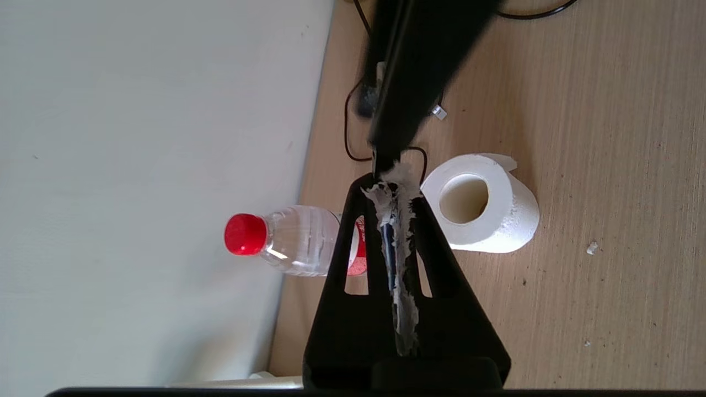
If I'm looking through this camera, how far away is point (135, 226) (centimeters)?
Around 39.1 centimeters
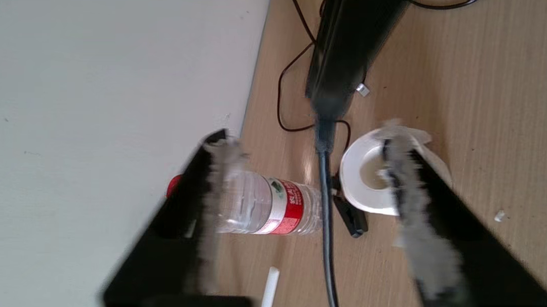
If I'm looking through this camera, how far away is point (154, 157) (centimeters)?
Around 46.4 centimeters
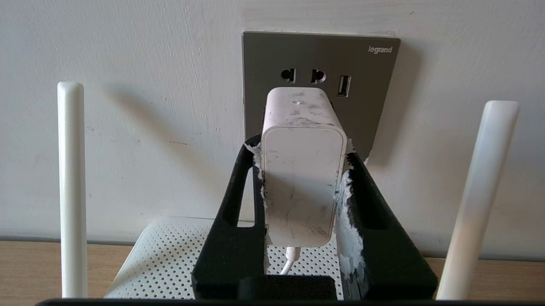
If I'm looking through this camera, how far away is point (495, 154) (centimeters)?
Around 13.9 centimeters
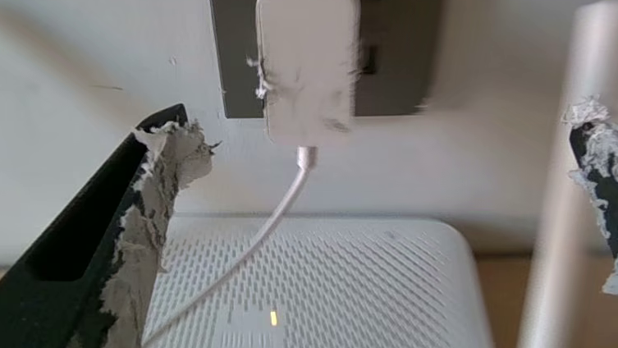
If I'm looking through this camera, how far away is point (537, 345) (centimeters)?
Around 24.3 centimeters
